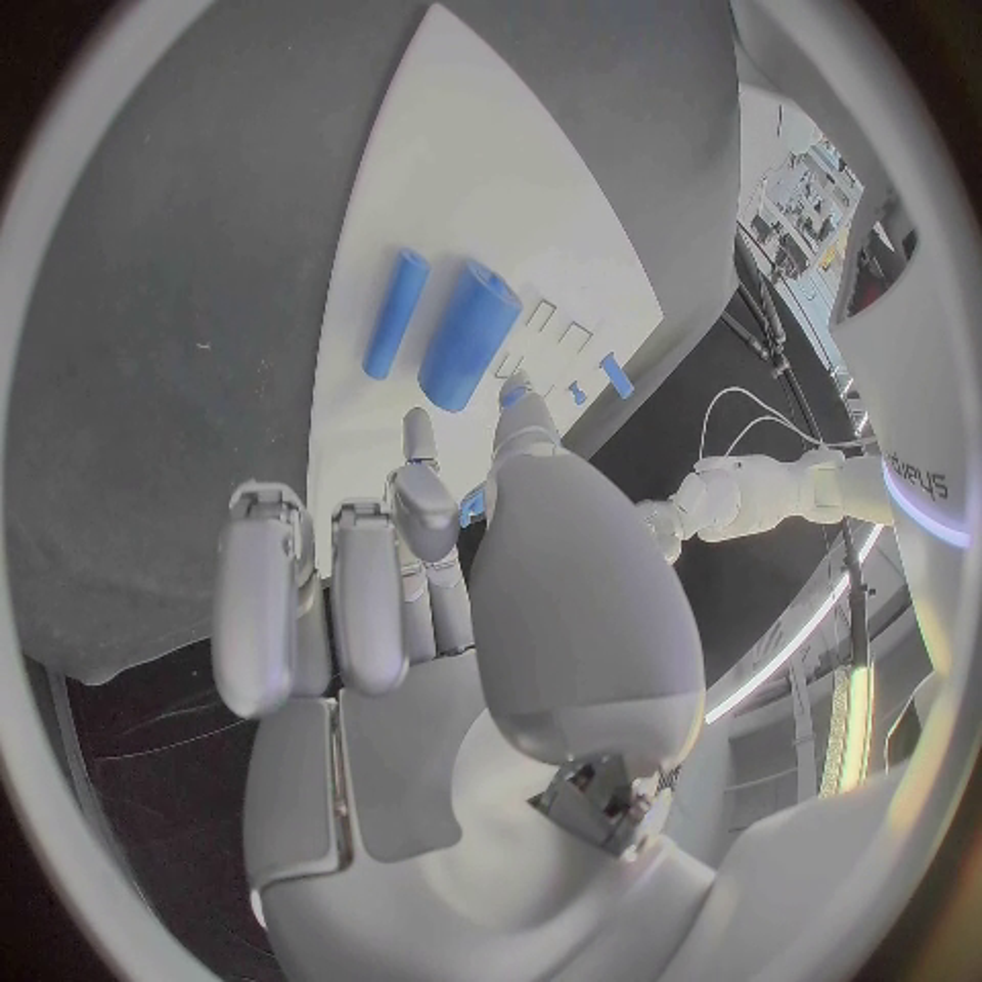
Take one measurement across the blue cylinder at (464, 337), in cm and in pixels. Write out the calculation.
Actual size ~ 2.9 cm
Edge pixels: (441, 324), (494, 355)
Size in the image = sqrt((494 - 441)**2 + (355 - 324)**2) = 61 px
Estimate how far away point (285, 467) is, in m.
0.146
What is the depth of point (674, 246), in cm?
18.5
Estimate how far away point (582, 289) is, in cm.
17.5
